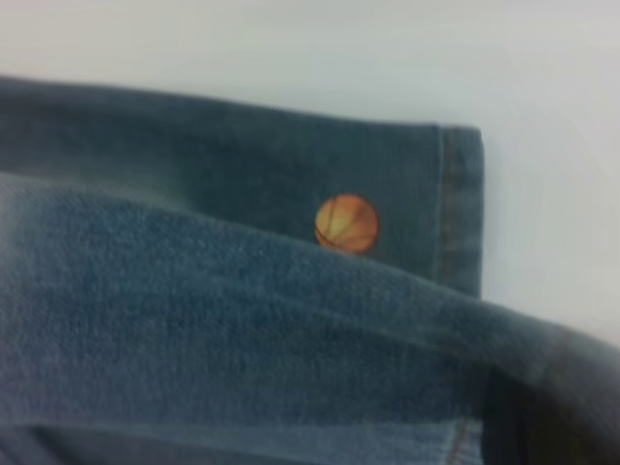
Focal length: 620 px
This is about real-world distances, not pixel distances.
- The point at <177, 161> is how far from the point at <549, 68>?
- 0.184 m
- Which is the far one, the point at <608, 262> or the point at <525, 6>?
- the point at <525, 6>
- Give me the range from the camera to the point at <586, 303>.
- 0.263 m
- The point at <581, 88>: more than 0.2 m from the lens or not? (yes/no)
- yes
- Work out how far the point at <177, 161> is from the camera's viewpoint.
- 0.311 m
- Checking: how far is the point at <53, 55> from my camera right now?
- 0.352 m
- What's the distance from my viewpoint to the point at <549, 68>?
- 0.299 m
